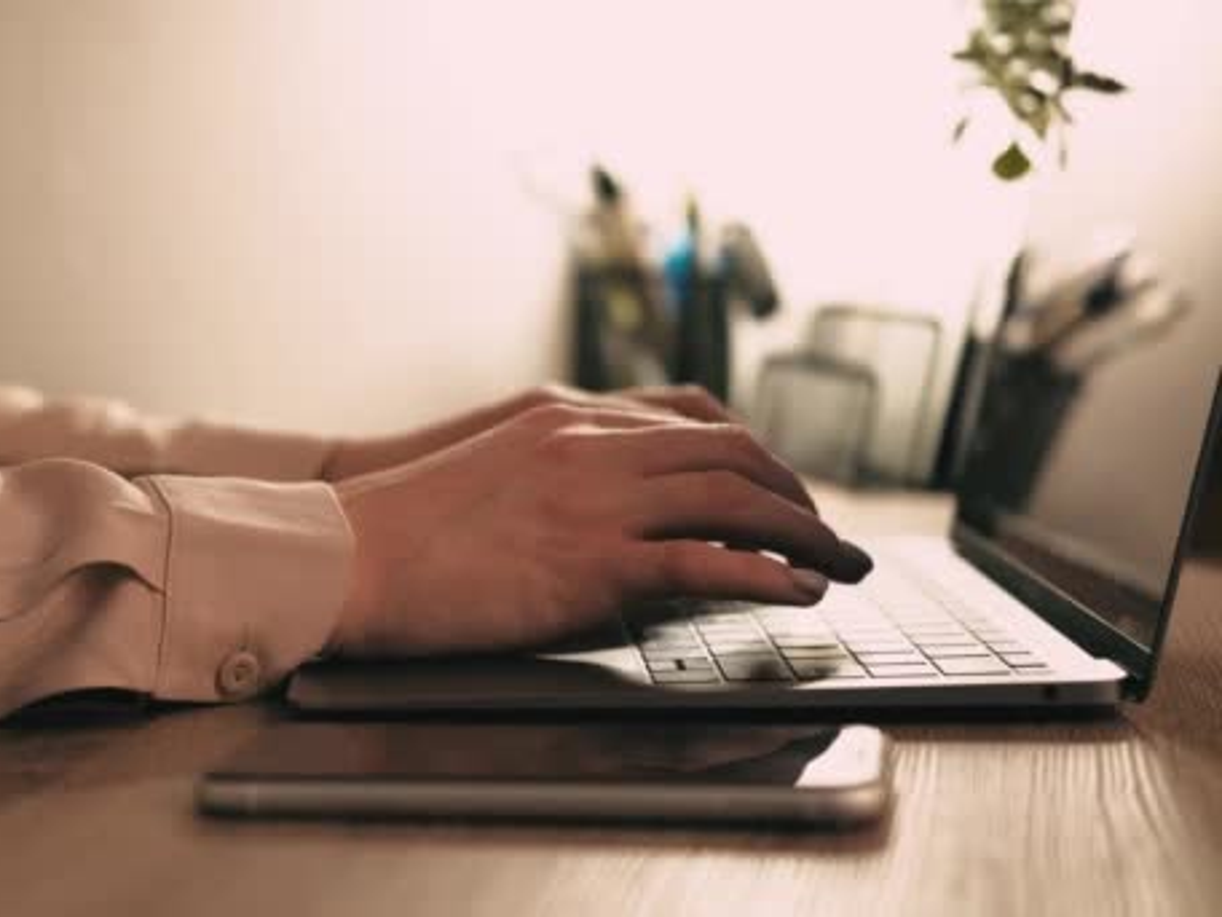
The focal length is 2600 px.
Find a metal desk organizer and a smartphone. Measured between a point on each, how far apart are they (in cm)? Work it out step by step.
Metal desk organizer: pixel (853, 395), depth ≈ 114.5 cm
Smartphone: pixel (558, 770), depth ≈ 53.7 cm
Offset in the image plane ≈ 19.0 cm
Depth offset = 114.5 − 53.7 = 60.8 cm
Straight-line distance = √(offset in the image plane² + depth offset²) = √(19.0² + 60.8²) = 63.7 cm
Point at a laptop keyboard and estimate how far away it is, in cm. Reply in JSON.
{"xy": [837, 639], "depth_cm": 66.3}
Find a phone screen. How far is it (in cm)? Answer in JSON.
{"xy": [542, 754], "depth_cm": 55.1}
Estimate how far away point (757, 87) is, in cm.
134.3
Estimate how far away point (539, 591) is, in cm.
64.1
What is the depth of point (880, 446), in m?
1.13
